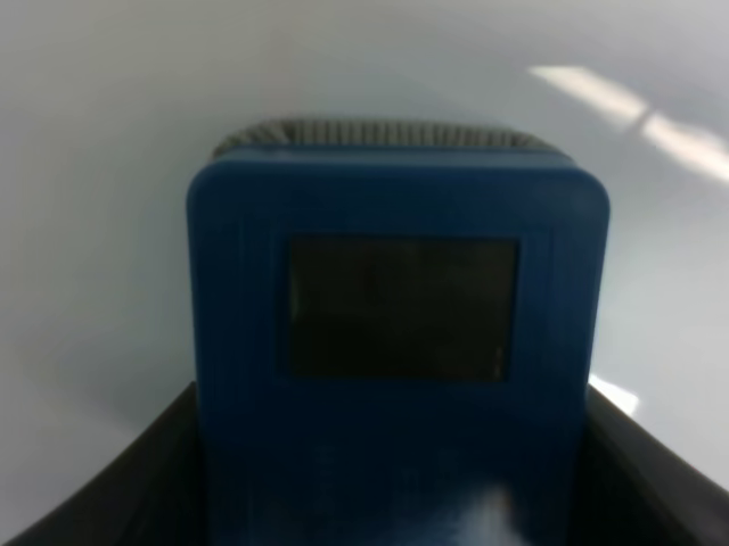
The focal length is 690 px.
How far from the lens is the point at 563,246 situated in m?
0.094

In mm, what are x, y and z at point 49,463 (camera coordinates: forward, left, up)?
(135, 61, -37)

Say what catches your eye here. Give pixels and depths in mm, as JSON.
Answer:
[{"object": "eraser", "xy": [400, 340], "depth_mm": 97}]

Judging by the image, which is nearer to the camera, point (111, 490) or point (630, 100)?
point (111, 490)

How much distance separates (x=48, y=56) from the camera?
11.4 cm

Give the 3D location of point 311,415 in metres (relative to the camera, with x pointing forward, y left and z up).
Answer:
(0.100, 0.008, -0.020)

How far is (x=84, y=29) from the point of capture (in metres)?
0.113

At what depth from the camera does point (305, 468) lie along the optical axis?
0.102 m

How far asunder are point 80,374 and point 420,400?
0.068 m

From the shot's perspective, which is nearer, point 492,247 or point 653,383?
point 492,247

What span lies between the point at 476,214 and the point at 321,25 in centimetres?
4.5

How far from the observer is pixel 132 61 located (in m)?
0.115

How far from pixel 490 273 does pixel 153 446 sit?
5.2 centimetres

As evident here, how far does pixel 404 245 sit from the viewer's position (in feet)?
0.306

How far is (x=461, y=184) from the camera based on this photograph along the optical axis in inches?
3.60

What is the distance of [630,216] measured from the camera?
4.87 inches

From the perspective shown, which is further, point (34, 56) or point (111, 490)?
point (34, 56)

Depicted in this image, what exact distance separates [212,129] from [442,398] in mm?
59
